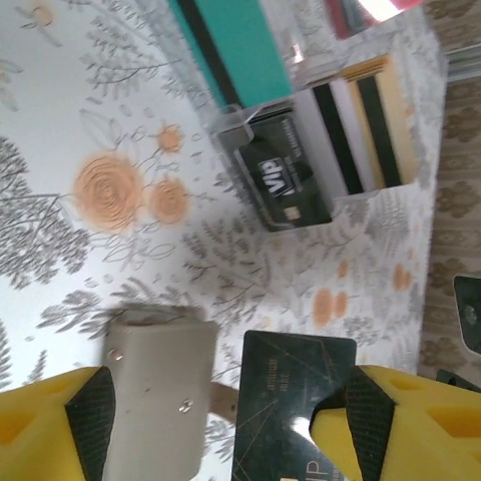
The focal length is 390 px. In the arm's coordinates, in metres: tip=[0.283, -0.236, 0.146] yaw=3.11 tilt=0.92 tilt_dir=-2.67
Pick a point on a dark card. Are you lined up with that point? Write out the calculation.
Dark card: pixel (292, 371)
Spot straight below the gripper: (16, 308)
Gap right in the image ~ 0.085 m
Gap up in the image ~ -0.032 m
Image right, in the arm's axes = (cos(yaw), sin(yaw)) = (cos(3.11), sin(3.11)) = (-1.000, 0.032)
Image up, in the arm's axes = (-sin(yaw), cos(yaw)) = (-0.032, -1.000)
Move = gap right * image right + gap up * image up = 0.085 * (-1.000, 0.032) + (-0.032) * (-0.032, -1.000) = (-0.084, 0.035) m
New position = tip + move = (0.283, -0.236) + (-0.084, 0.035) = (0.199, -0.201) m
Distance to move = sqrt((-0.084)**2 + 0.035**2) = 0.091 m
Lined up (within 0.02 m)? 0.091 >= 0.02, so no
